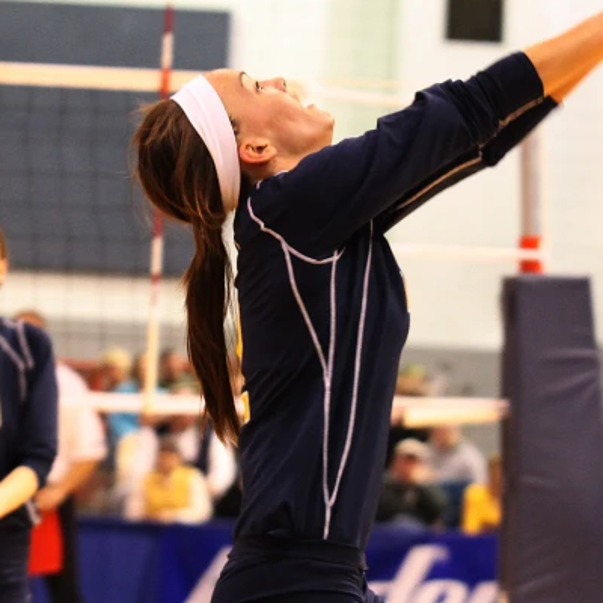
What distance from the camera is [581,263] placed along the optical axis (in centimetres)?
2295

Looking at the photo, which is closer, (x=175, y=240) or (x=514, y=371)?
(x=514, y=371)

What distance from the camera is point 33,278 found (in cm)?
2075

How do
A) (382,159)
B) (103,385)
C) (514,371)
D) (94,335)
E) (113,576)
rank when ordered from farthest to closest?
(94,335) > (103,385) > (113,576) > (514,371) > (382,159)

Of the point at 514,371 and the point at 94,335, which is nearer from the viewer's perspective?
the point at 514,371

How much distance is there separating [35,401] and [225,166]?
9.67ft

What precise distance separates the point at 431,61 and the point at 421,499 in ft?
23.9

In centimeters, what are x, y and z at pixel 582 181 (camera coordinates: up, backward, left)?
(93, -2295, -219)

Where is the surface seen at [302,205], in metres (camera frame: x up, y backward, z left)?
(0.13, -4.07, 0.00)

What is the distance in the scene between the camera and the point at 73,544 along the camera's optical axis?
39.0ft

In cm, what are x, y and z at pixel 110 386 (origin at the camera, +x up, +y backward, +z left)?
(-50, -1728, 112)

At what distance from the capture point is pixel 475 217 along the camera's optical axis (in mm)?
22295

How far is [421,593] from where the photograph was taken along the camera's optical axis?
47.1ft

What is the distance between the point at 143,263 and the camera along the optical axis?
20.8m

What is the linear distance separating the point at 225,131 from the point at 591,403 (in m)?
4.66

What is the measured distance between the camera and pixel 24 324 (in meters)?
7.38

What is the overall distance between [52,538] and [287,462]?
303 inches

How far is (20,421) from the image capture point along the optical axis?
23.5ft

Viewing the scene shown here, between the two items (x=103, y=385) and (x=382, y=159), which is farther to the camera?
(x=103, y=385)

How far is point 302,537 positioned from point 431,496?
11964 mm

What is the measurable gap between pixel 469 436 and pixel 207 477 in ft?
21.6

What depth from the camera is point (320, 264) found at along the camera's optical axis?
4143 millimetres

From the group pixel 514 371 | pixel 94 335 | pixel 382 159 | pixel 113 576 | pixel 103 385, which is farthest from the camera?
pixel 94 335
